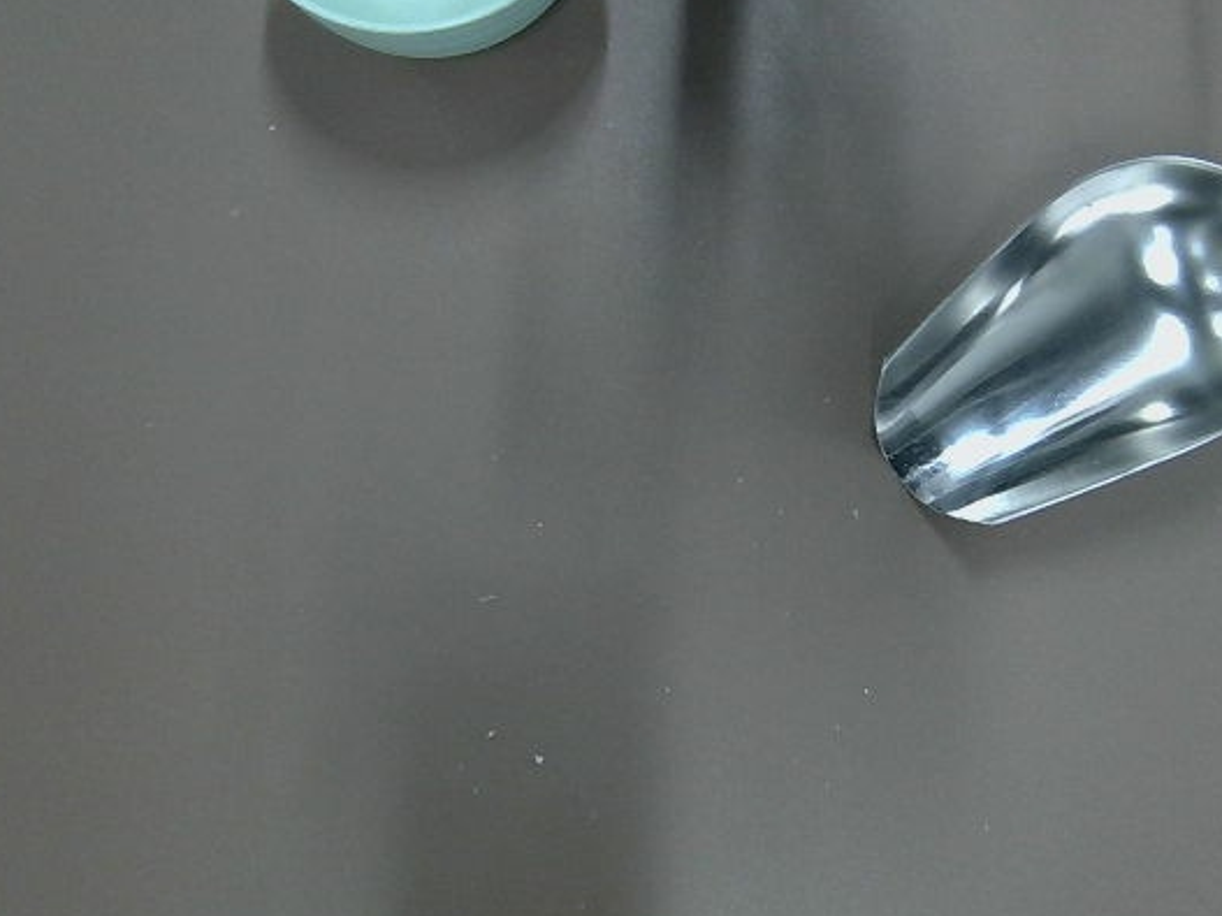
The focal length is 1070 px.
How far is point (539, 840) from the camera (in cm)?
37.3
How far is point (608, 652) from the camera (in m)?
0.38
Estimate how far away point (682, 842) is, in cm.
37.1
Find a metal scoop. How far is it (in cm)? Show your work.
Pixel: (1142, 318)
Endpoints: (1103, 170), (1216, 434)
Apparent span = sqrt((1216 - 1103)^2 + (434 - 170)^2) = 287 px
Real span: about 9.8 cm
Distance = focal length * real span / apparent span = 1070 * 9.8 / 287 = 36.5 cm
